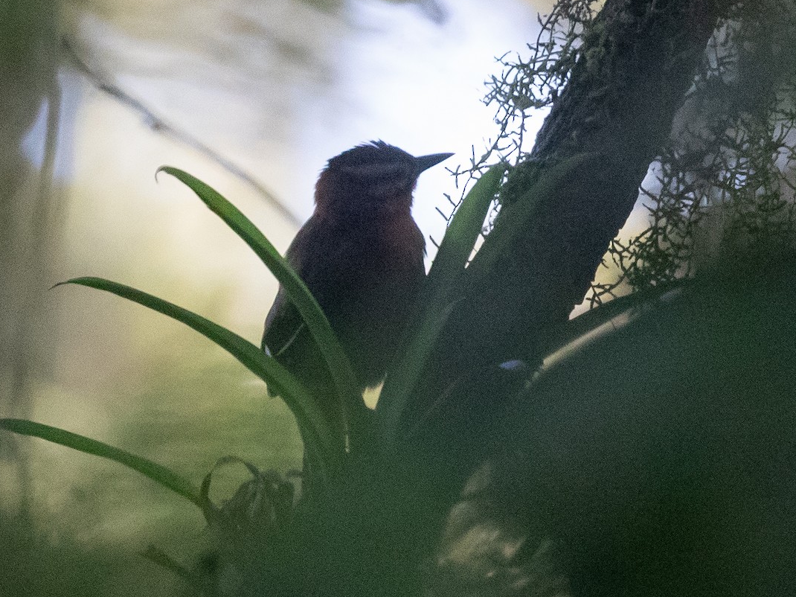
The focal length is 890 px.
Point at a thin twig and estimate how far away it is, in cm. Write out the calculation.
Location: (169, 128)
Edge pixels: (60, 41), (298, 219)
Size in the image = √((298 − 60)² + (219 − 41)²) = 297 px
True size ≈ 11.1 cm
Distance = focal length × true size ÷ size in the image = 890 × 11.1 ÷ 297 = 33.3 cm
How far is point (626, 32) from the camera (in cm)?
31.0
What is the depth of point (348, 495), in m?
0.300
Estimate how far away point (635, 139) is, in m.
0.311
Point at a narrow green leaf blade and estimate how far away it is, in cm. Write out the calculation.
Location: (437, 301)
Edge pixels: (383, 437), (498, 164)
Size in the image = √((498 − 383)² + (437 − 164)²) = 296 px
True size ≈ 10.3 cm
Distance = focal length × true size ÷ size in the image = 890 × 10.3 ÷ 296 = 31.0 cm
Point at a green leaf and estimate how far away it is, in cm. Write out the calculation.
Location: (291, 292)
Edge pixels: (169, 167), (361, 410)
Size in the image = √((361 − 169)² + (410 − 167)²) = 310 px
True size ≈ 10.3 cm
Distance = focal length × true size ÷ size in the image = 890 × 10.3 ÷ 310 = 29.6 cm
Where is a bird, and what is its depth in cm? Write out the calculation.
Location: (354, 266)
Edge pixels: (317, 396), (390, 146)
Size in the image = √((390 − 317)² + (396 − 146)²) = 260 px
True size ≈ 9.8 cm
Distance = focal length × true size ÷ size in the image = 890 × 9.8 ÷ 260 = 33.5 cm
